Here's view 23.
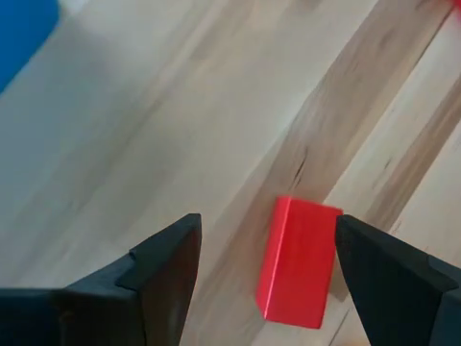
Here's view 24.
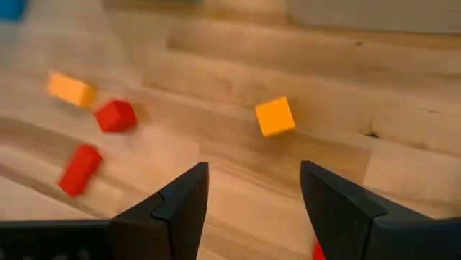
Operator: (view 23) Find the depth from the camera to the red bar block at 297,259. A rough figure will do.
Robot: 150 mm
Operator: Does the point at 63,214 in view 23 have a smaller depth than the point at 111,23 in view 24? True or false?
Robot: True
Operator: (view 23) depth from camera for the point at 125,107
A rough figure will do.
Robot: 172 mm
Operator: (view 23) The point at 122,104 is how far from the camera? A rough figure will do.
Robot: 172 mm
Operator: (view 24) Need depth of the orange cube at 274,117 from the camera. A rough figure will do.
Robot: 215 mm
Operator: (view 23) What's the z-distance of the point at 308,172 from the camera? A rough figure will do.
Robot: 177 mm
